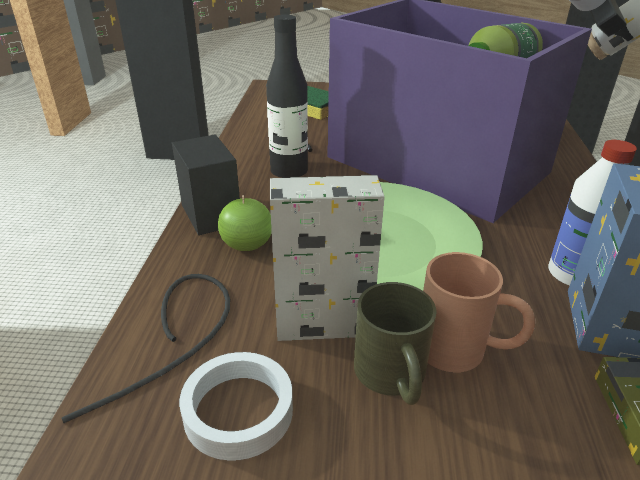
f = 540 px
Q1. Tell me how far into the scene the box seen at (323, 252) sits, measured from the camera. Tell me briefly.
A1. Roughly 0.492 meters.

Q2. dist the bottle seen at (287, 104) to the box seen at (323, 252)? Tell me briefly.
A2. Approximately 0.349 meters.

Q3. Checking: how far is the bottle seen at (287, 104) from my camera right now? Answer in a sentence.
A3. That's 0.770 meters.

